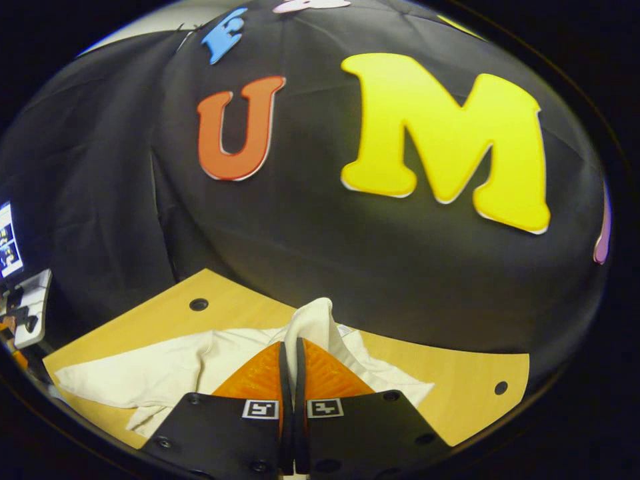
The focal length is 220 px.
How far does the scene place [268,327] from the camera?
463 mm

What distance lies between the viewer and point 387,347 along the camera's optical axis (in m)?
0.416

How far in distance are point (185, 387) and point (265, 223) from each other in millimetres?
433

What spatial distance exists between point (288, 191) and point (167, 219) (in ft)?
1.807

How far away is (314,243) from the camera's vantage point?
0.433 metres

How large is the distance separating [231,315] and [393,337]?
40.8 cm

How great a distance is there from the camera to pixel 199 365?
11.75 inches

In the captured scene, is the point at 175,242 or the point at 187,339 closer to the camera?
the point at 187,339

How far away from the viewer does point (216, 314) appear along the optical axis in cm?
47.5

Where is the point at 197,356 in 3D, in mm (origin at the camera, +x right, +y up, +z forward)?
(-235, -265, 315)

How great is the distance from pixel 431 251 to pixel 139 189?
907mm

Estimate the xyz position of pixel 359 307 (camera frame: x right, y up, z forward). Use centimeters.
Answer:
(8.9, -16.7, 44.6)

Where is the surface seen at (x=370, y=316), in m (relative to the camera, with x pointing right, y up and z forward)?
(0.117, -0.191, 0.442)

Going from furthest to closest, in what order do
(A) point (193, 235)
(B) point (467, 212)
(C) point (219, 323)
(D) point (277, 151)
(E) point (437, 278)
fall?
(A) point (193, 235) → (C) point (219, 323) → (D) point (277, 151) → (E) point (437, 278) → (B) point (467, 212)

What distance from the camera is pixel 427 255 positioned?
0.334 m

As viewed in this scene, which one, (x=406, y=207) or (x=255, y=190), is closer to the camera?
(x=406, y=207)

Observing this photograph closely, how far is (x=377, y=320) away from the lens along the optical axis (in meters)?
0.439

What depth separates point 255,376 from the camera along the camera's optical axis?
8.1 centimetres

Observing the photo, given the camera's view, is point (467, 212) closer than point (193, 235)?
Yes

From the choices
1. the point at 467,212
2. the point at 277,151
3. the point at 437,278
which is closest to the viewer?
the point at 467,212

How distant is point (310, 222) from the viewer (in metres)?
0.419

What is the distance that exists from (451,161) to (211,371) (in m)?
0.590

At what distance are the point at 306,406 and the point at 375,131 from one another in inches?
14.61
